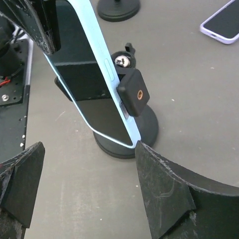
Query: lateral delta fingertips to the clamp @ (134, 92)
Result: Right by 3.3 cm
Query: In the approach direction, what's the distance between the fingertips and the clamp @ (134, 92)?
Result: 3.1 cm
